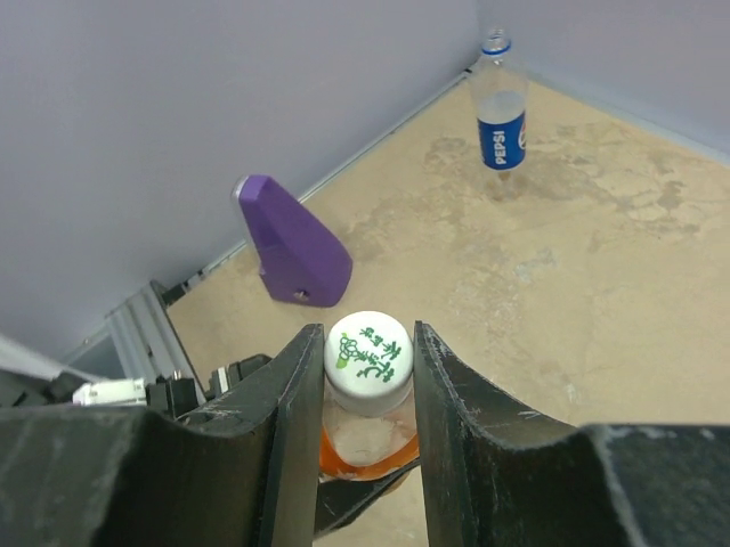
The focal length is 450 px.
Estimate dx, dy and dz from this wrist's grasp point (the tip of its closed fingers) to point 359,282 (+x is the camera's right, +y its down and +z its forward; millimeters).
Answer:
(-18, -16, 481)

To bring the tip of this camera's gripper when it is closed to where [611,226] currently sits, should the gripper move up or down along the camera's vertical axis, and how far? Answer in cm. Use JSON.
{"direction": "up", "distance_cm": 8.6}

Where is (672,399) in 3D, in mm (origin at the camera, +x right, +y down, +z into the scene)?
(299, 119, 444)

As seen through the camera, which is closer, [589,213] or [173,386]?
[173,386]

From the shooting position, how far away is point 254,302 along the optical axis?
0.667 metres

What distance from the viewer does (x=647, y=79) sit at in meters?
0.614

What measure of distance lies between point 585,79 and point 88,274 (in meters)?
0.820

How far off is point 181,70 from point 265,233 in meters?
0.259

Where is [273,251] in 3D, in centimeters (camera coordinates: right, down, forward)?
(-12.2, -3.5, 54.2)

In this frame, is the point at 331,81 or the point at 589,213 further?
the point at 331,81

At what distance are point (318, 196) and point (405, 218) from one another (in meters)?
0.166

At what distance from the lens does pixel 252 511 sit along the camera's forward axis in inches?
2.49

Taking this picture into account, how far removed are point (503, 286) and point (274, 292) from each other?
30.9cm

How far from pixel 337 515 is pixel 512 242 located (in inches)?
18.21

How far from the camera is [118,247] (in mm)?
672

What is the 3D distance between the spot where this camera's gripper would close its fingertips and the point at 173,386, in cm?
6.9

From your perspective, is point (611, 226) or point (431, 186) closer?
point (611, 226)

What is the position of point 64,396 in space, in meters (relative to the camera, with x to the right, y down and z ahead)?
(-0.180, 0.067, 0.258)

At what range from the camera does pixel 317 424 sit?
4.90 inches

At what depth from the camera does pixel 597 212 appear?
579 mm

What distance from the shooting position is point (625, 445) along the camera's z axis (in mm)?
33

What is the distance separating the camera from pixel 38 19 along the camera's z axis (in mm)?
469

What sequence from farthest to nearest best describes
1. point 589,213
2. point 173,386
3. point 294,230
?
point 589,213, point 294,230, point 173,386

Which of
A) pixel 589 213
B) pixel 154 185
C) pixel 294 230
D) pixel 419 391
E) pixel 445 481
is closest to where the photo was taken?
pixel 445 481

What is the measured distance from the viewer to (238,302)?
67.6cm

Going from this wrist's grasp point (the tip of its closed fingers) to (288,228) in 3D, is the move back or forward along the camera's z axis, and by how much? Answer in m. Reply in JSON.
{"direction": "forward", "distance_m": 0.374}

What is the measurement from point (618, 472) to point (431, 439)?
7.4cm
